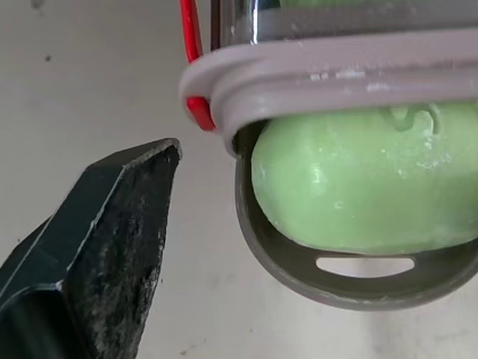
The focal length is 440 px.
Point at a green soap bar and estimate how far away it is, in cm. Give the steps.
Position in the image: (411, 178)
Endpoints: (377, 109), (388, 255)
Size in the image = sqrt((388 - 377)^2 + (255 - 109)^2) = 146 px
Real size ≈ 2.6 cm
Distance from the camera = focal length * real size / size in the image = 440 * 2.6 / 146 = 7.8 cm
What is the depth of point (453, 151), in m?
0.07
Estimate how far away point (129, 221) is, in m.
0.07
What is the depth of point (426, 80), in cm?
7.6
